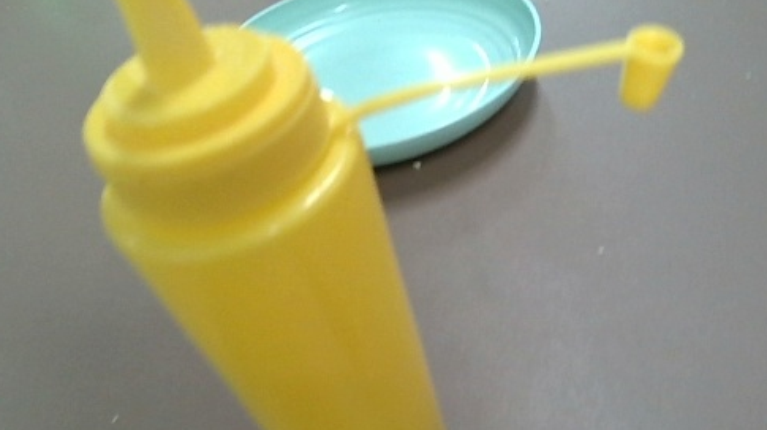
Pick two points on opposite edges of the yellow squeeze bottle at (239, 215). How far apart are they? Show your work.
Real span ≈ 4.2 cm
Endpoints: (150, 284), (354, 127)
Span in the image = √((354 - 150)² + (284 - 127)²) = 257 px
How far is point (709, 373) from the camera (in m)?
0.212
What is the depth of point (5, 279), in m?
0.306
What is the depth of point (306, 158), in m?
0.093
